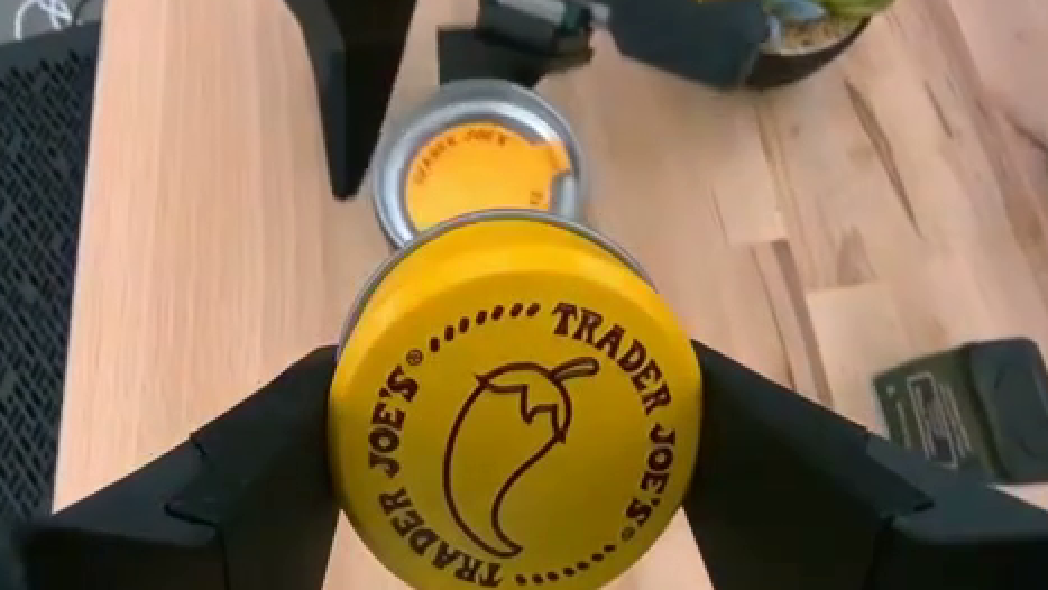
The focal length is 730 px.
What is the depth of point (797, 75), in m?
0.404
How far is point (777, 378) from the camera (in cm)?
38.3
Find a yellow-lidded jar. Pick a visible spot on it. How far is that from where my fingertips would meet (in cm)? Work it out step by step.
Where the fingertips would meet: at (513, 384), depth ≈ 11.0 cm
Yellow-lidded jar: at (517, 386), depth ≈ 8.5 cm
Ahead = object depth - fingertip depth = 8.5 - 11.0 = -2.5 cm
Right of the fingertips ≈ -0.2 cm
Down from the fingertips ≈ -0.4 cm
Straight-line distance = sqrt(ahead^2 + right^2 + down^2) = sqrt((-2.5)^2 + (-0.2)^2 + (-0.4)^2) = 2.5 cm
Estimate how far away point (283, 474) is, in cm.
7.3
